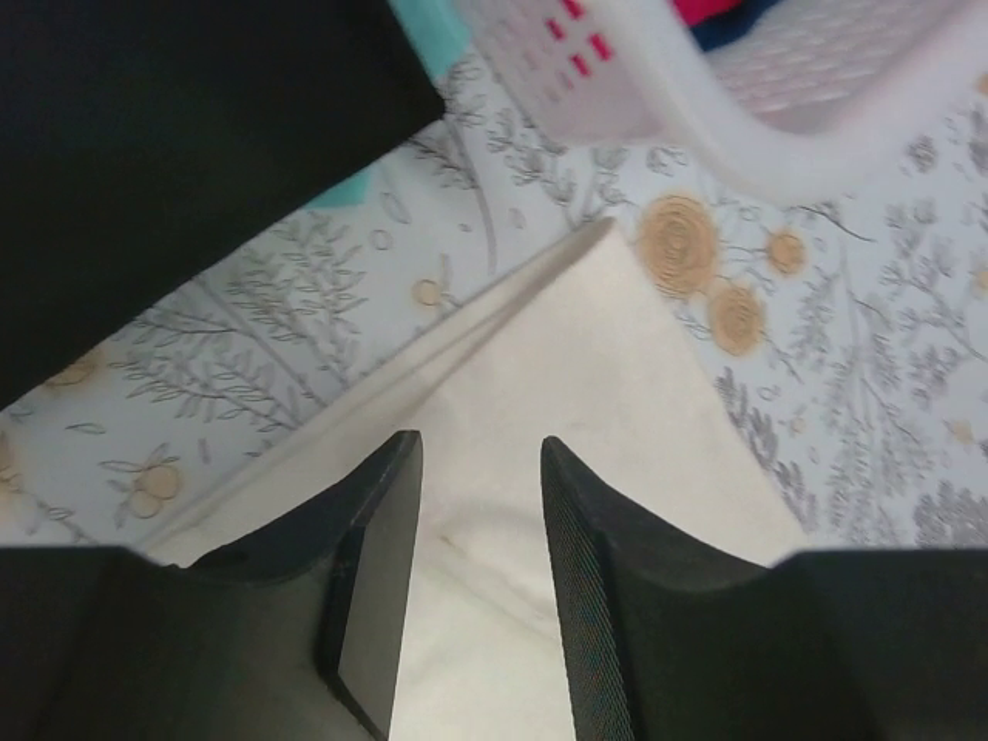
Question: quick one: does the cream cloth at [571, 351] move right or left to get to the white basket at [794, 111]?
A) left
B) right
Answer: B) right

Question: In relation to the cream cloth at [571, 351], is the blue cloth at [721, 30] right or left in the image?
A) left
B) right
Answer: B) right

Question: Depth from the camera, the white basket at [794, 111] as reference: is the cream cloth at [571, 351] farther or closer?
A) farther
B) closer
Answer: A) farther

